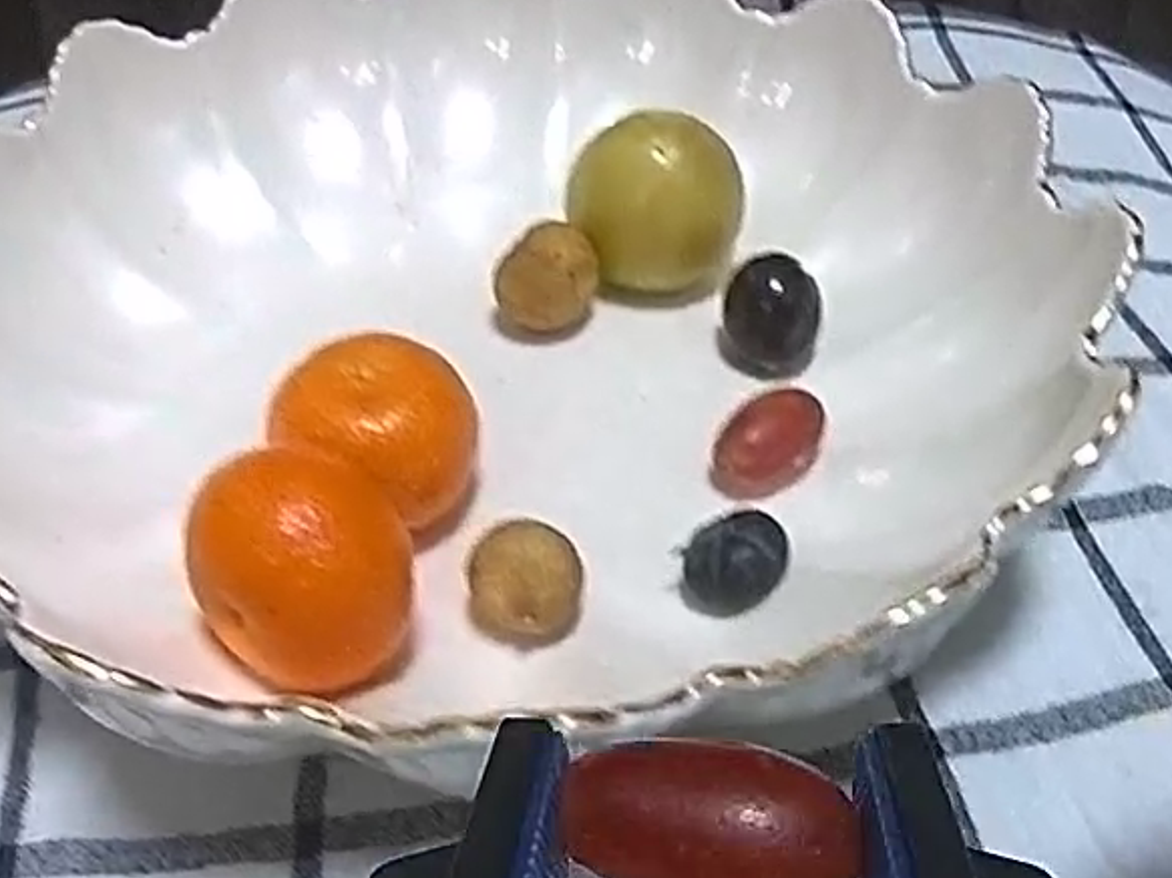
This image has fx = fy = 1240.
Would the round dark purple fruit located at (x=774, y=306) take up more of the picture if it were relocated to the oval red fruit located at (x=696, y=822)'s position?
yes

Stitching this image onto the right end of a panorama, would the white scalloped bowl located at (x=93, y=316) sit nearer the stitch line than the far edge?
yes

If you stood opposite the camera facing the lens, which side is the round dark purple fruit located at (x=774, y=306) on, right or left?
left

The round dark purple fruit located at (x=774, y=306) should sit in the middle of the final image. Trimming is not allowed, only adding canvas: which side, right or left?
right

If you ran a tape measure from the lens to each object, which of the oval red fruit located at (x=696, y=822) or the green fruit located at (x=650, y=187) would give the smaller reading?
the oval red fruit

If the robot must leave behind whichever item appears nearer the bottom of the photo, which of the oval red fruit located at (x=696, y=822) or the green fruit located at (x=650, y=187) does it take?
the green fruit

